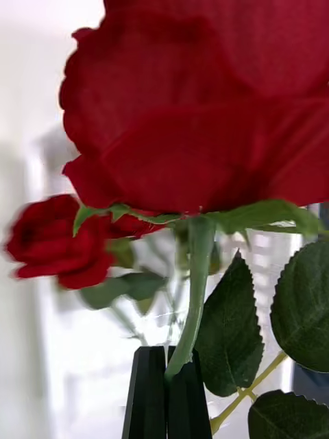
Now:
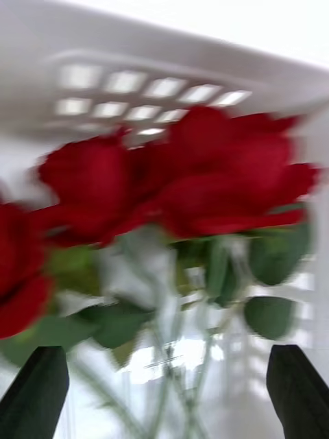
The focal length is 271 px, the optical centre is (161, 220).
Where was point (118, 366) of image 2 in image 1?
[142, 313]
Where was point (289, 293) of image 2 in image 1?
[256, 269]
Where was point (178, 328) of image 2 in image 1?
[181, 291]
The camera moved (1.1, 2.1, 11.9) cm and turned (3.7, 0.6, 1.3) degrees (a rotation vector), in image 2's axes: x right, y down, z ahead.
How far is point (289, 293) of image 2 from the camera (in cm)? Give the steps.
Match in image 1: (256, 269)
Lens distortion: small
Corrected for the turn = (256, 269) rotated by (-3.7, -0.6, -1.3) degrees = (255, 285)
Parallax in x = 255 − 289 = -34 px
Pixels from centre = 255 − 161 = 94 px
Depth = (focal length × move right − pixels from centre × move ahead) ÷ parallax = (271 × 1.1 − 94 × 11.9) ÷ (-34) = (298.1 − 1118.6) ÷ (-34) = -820.5 ÷ (-34) = 24.1 cm
